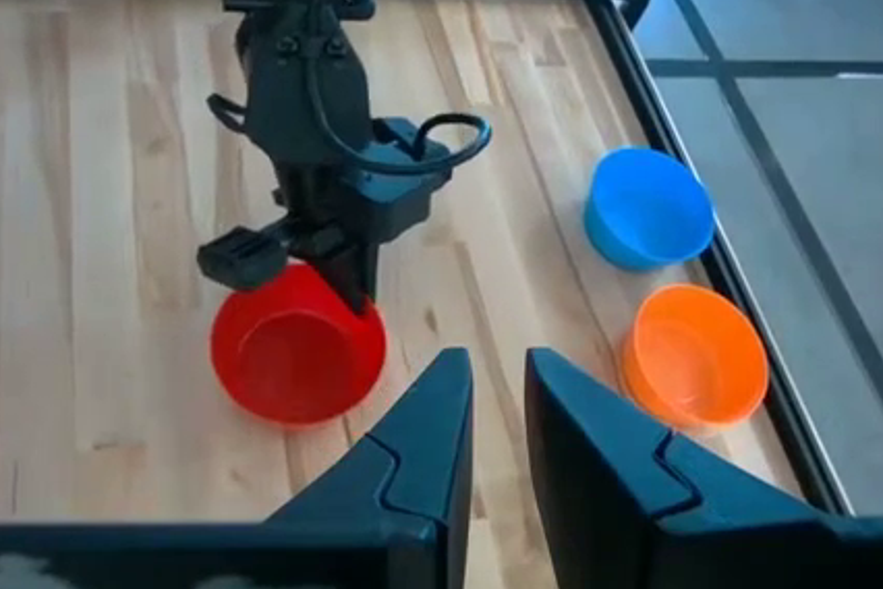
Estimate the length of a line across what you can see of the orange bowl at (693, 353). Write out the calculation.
Physical size ≈ 11.4 cm
Edge pixels: (632, 328), (764, 394)
Size in pixels = sqrt((764 - 632)^2 + (394 - 328)^2) = 148 px
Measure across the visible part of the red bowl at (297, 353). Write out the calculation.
Physical size ≈ 12.0 cm
Edge pixels: (223, 305), (368, 393)
Size in pixels = sqrt((368 - 223)^2 + (393 - 305)^2) = 170 px
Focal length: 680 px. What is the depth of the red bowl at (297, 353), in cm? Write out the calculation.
Depth = focal length * physical size / size in pixels = 680 * 12.0 / 170 = 48.0 cm
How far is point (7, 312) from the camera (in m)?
0.467
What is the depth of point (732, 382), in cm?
56.2
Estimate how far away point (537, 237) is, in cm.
61.1
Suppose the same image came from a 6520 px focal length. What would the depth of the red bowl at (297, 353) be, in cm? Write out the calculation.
Depth = focal length * physical size / size in pixels = 6520 * 12.0 / 170 = 460.2 cm
